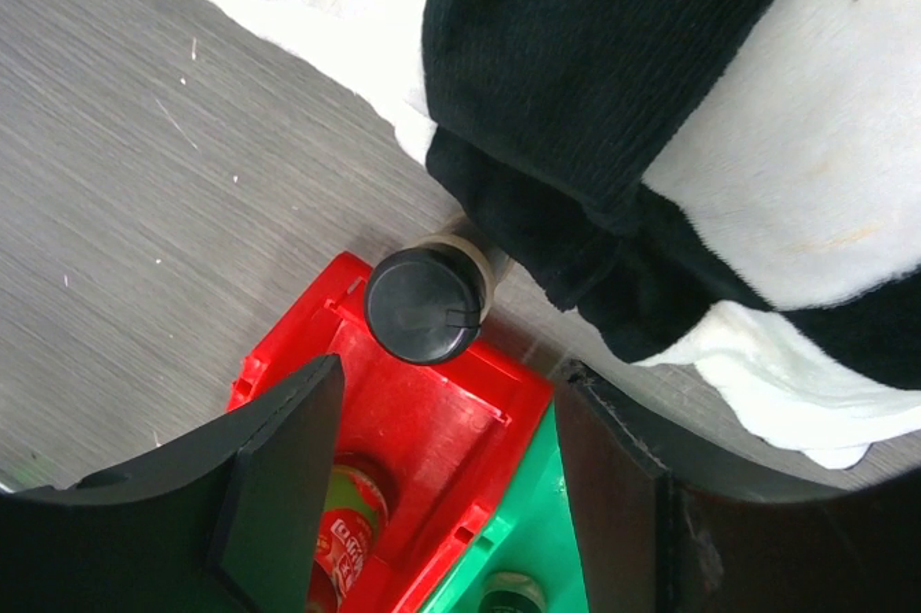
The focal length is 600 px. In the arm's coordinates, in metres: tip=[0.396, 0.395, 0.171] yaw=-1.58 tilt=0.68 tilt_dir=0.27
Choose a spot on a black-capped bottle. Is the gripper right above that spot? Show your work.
Black-capped bottle: at (426, 305)
Spot straight below the gripper: (476, 315)
Offset right in the image ≈ -0.016 m
Offset up in the image ≈ 0.003 m
Image right, in the arm's axes = (cos(yaw), sin(yaw)) = (cos(-1.58), sin(-1.58)) = (-0.009, -1.000)
Image up, in the arm's axes = (-sin(yaw), cos(yaw)) = (1.000, -0.009)
Move = offset right * image right + offset up * image up = -0.016 * (-0.009, -1.000) + 0.003 * (1.000, -0.009) = (0.003, 0.016) m
Target = tip + move = (0.396, 0.395) + (0.003, 0.016) = (0.399, 0.411) m
Length of the move = sqrt(0.003^2 + 0.016^2) = 0.016 m
Lined up (within 0.02 m)? 0.016 < 0.02, so yes
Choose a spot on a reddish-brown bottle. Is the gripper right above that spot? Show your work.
Reddish-brown bottle: at (357, 493)
Spot straight below the gripper: (476, 315)
Offset right in the image ≈ -0.075 m
Offset up in the image ≈ -0.120 m
Image right, in the arm's axes = (cos(yaw), sin(yaw)) = (cos(-1.58), sin(-1.58)) = (-0.009, -1.000)
Image up, in the arm's axes = (-sin(yaw), cos(yaw)) = (1.000, -0.009)
Move = offset right * image right + offset up * image up = -0.075 * (-0.009, -1.000) + (-0.120) * (1.000, -0.009) = (-0.119, 0.076) m
Target = tip + move = (0.396, 0.395) + (-0.119, 0.076) = (0.277, 0.471) m
Length of the move = sqrt((-0.119)^2 + 0.076^2) = 0.141 m
Lined up (within 0.02 m)? 0.141 >= 0.02, so no
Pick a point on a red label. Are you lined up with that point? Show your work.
Red label: at (345, 554)
Spot straight below the gripper: (476, 315)
Offset right in the image ≈ -0.069 m
Offset up in the image ≈ -0.133 m
Image right, in the arm's axes = (cos(yaw), sin(yaw)) = (cos(-1.58), sin(-1.58)) = (-0.009, -1.000)
Image up, in the arm's axes = (-sin(yaw), cos(yaw)) = (1.000, -0.009)
Move = offset right * image right + offset up * image up = -0.069 * (-0.009, -1.000) + (-0.133) * (1.000, -0.009) = (-0.132, 0.070) m
Target = tip + move = (0.396, 0.395) + (-0.132, 0.070) = (0.264, 0.465) m
Length of the move = sqrt((-0.132)^2 + 0.070^2) = 0.149 m
Lined up (within 0.02 m)? 0.149 >= 0.02, so no
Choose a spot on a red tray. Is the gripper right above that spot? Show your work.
Red tray: at (430, 414)
Spot straight below the gripper: (476, 315)
Offset right in the image ≈ -0.044 m
Offset up in the image ≈ -0.086 m
Image right, in the arm's axes = (cos(yaw), sin(yaw)) = (cos(-1.58), sin(-1.58)) = (-0.009, -1.000)
Image up, in the arm's axes = (-sin(yaw), cos(yaw)) = (1.000, -0.009)
Move = offset right * image right + offset up * image up = -0.044 * (-0.009, -1.000) + (-0.086) * (1.000, -0.009) = (-0.086, 0.045) m
Target = tip + move = (0.396, 0.395) + (-0.086, 0.045) = (0.310, 0.440) m
Length of the move = sqrt((-0.086)^2 + 0.045^2) = 0.097 m
Lined up (within 0.02 m)? 0.097 >= 0.02, so no
